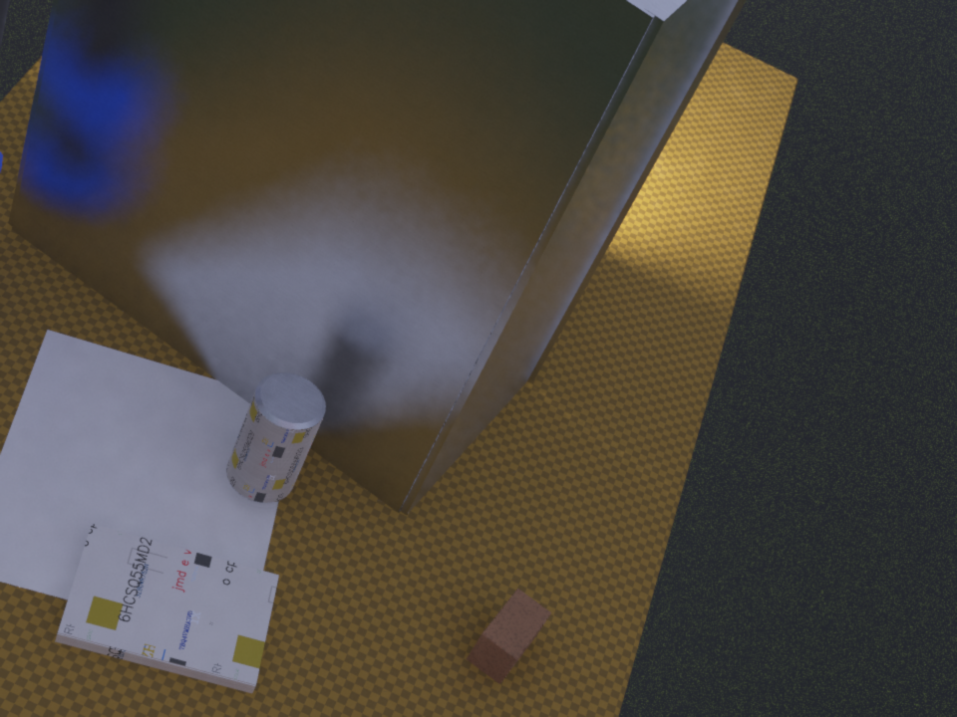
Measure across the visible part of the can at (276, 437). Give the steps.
Actual size ≈ 6.3 cm
Edge pixels: (242, 425), (308, 450)
Size in the image = √((308 - 242)² + (450 - 425)²) = 71 px
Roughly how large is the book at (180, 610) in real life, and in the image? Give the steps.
Actual size ≈ 17.3 cm
Edge pixels: (73, 582), (266, 633)
Size in the image = √((266 - 73)² + (633 - 582)²) = 200 px
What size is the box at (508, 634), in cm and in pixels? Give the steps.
Actual size ≈ 8.1 cm
Edge pixels: (482, 670), (534, 600)
Size in the image = √((534 - 482)² + (670 - 600)²) = 87 px
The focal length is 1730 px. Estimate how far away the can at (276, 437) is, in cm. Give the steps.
Distance = focal length · actual size / size in the image = 1730 · 6.3 / 71 = 153.5 cm
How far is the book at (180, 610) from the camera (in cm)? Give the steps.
Distance = focal length · actual size / size in the image = 1730 · 17.3 / 200 = 149.6 cm
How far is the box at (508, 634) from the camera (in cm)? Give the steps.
Distance = focal length · actual size / size in the image = 1730 · 8.1 / 87 = 161.1 cm
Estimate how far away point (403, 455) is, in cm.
163.7
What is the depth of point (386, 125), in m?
1.432
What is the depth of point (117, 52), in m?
1.546
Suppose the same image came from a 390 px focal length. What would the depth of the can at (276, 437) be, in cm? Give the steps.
Distance = focal length · actual size / size in the image = 390 · 6.3 / 71 = 34.6 cm
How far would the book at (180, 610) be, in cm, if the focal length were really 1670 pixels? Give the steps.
Distance = focal length · actual size / size in the image = 1670 · 17.3 / 200 = 144.5 cm
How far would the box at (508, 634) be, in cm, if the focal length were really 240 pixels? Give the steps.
Distance = focal length · actual size / size in the image = 240 · 8.1 / 87 = 22.3 cm
